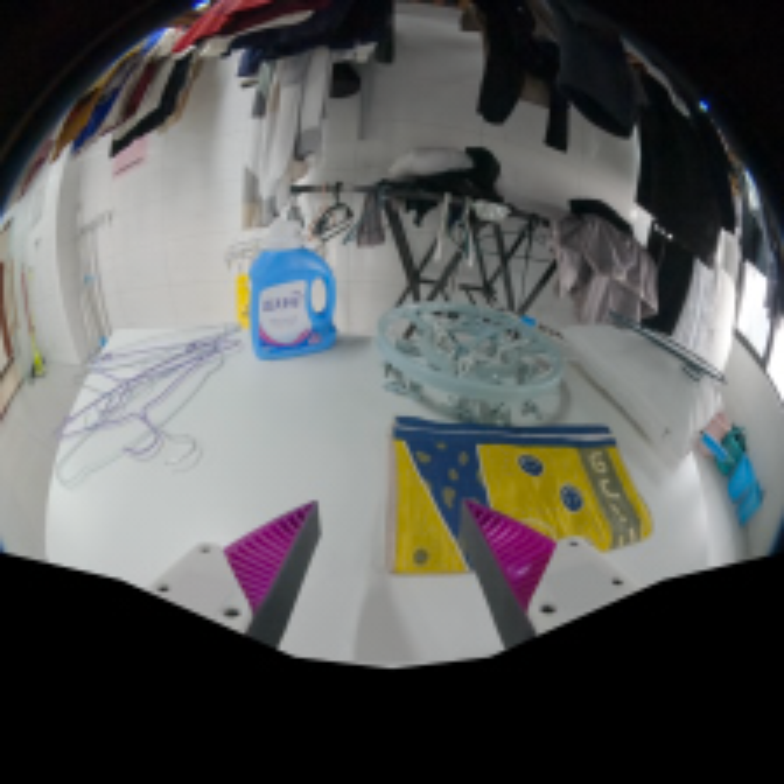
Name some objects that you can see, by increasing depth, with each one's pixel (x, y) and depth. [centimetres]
yellow and blue cloth: [554, 481], 32.2 cm
blue detergent bottle: [285, 327], 48.0 cm
gray garment: [603, 267], 83.5 cm
black folding drying rack: [390, 194], 89.0 cm
wire clothes hanger: [337, 218], 93.0 cm
gray garment: [369, 229], 112.1 cm
yellow bottle: [243, 288], 129.9 cm

